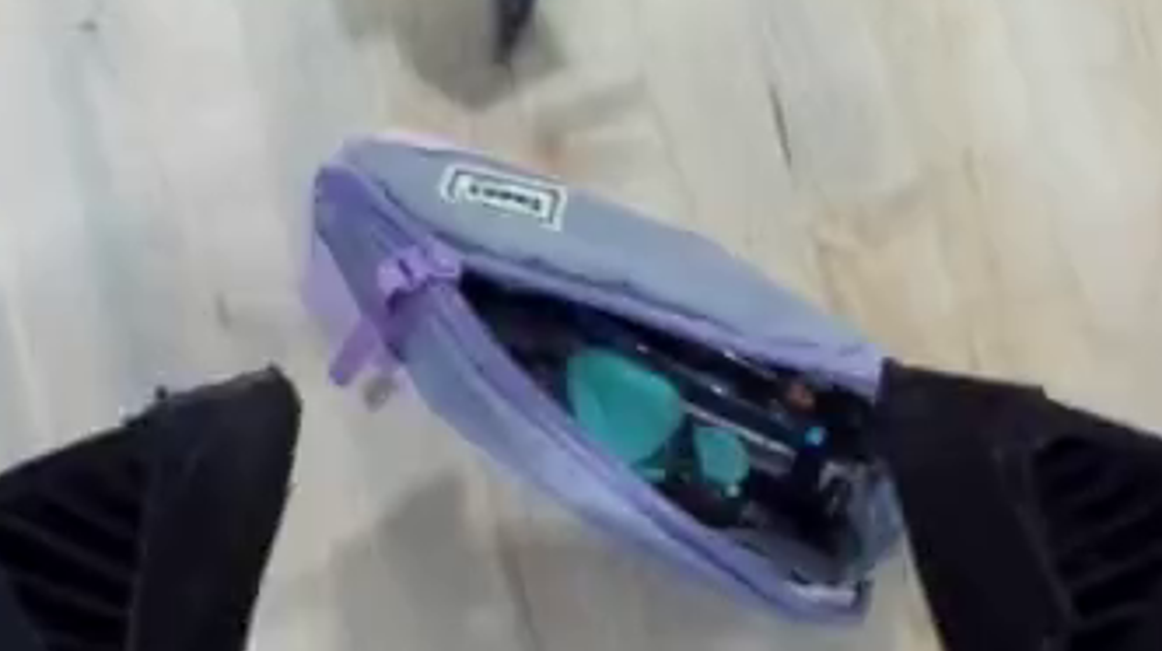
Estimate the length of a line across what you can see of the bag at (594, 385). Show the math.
Physical span ≈ 8.8 cm
Edges: (545, 488), (670, 230)
Span in pixels = √((670 − 545)² + (488 − 230)²) = 287 px
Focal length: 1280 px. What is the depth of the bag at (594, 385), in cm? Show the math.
Depth = focal length × physical span / span in pixels = 1280 × 8.8 / 287 = 39.2 cm
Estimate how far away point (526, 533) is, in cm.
45.4
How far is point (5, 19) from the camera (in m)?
0.454
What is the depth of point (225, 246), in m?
0.454
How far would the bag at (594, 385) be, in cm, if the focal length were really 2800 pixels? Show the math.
Depth = focal length × physical span / span in pixels = 2800 × 8.8 / 287 = 85.9 cm
